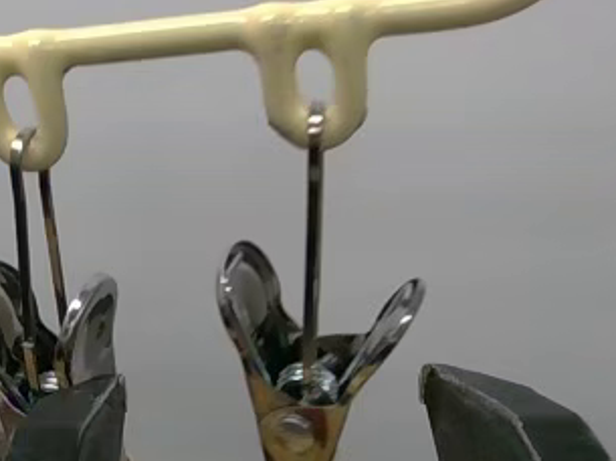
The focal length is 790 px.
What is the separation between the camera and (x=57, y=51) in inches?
6.07

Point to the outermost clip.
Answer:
(297, 387)

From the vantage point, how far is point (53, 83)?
16.1cm

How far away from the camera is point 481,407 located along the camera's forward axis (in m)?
0.087

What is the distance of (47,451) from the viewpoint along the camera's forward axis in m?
0.073

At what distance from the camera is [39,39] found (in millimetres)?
154

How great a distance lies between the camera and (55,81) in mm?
161

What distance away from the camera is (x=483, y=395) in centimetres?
8.8
